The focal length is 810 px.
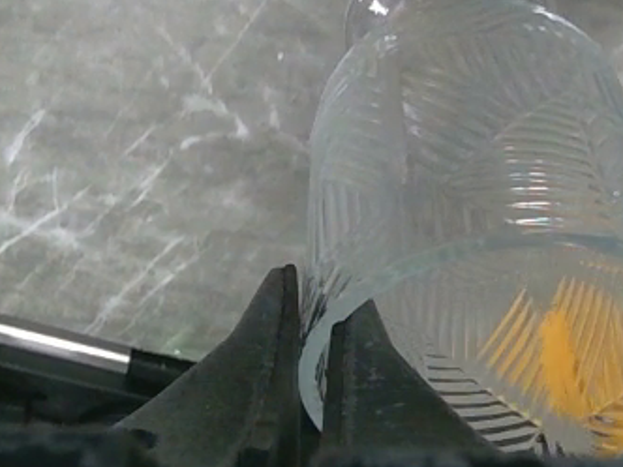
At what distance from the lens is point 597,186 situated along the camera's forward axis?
125 millimetres

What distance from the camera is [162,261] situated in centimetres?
31.1

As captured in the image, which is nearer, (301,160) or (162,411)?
(162,411)

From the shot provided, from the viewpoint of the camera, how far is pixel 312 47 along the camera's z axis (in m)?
0.250

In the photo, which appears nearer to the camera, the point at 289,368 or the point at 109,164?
the point at 289,368

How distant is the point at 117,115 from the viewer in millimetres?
270

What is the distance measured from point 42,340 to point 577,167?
0.270 meters

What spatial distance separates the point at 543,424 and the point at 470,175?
1.98 inches

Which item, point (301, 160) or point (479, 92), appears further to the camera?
point (301, 160)

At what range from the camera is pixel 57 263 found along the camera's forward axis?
1.035ft

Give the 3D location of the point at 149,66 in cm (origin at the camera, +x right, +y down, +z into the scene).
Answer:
(-5.1, -5.3, 25.7)

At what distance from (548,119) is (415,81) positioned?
25mm

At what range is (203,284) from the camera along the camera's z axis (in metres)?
0.318

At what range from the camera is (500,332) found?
15.2 centimetres

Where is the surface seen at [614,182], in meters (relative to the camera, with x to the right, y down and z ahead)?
(0.049, -0.008, 0.127)

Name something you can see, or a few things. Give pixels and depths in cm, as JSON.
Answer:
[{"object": "ribbed tumbler", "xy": [486, 210], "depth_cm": 12.0}]

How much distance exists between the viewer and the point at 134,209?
29.6 centimetres

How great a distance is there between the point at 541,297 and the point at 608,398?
2.2cm
